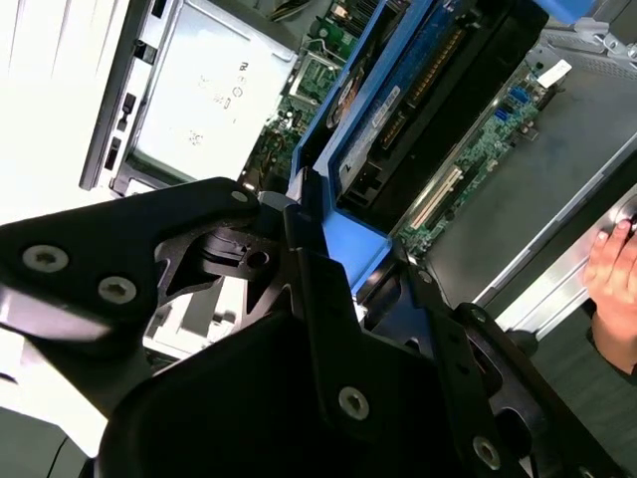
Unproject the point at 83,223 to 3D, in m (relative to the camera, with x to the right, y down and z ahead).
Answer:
(-0.046, -0.003, 0.076)

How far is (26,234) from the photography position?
68 mm

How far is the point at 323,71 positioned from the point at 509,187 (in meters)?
0.223

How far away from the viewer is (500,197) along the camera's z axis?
0.410m

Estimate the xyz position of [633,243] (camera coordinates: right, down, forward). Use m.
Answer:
(0.384, 0.008, 0.473)

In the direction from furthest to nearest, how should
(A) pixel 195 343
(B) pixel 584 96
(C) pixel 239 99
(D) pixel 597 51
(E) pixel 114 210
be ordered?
(A) pixel 195 343
(B) pixel 584 96
(D) pixel 597 51
(C) pixel 239 99
(E) pixel 114 210

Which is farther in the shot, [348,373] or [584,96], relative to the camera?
[584,96]

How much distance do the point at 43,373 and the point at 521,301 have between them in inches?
24.16

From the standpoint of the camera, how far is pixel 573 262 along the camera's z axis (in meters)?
0.534

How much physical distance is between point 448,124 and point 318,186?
50mm

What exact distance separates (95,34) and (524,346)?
64.3cm

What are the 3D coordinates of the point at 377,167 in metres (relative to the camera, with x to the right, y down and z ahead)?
(0.021, -0.024, 0.135)

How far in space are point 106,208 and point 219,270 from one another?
3.4 centimetres

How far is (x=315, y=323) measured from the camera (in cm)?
7.8

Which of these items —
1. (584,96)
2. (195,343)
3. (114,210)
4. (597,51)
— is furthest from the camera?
(195,343)

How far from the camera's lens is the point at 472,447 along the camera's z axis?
0.069 metres

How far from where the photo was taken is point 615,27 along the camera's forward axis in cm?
25.6

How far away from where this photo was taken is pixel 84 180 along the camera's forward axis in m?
0.283

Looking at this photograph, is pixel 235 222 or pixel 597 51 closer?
pixel 235 222

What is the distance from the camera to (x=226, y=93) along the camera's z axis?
266 millimetres

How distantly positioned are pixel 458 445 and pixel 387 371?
0.018 m

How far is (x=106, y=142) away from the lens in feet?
0.890

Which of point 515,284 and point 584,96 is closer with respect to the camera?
point 515,284
